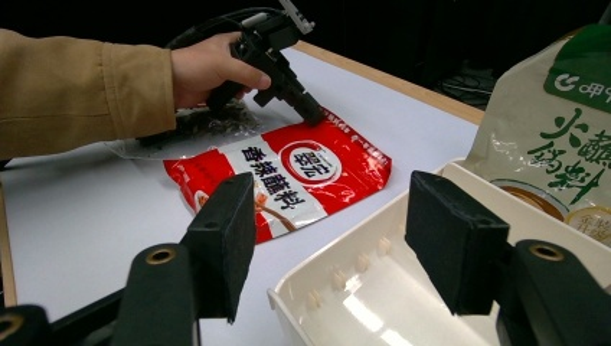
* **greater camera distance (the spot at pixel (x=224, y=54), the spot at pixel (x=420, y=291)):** The spot at pixel (x=224, y=54)
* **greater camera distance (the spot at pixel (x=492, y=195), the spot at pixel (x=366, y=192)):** The spot at pixel (x=366, y=192)
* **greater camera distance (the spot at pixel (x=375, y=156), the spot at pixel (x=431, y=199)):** The spot at pixel (x=375, y=156)
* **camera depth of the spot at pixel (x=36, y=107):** 29.7 cm
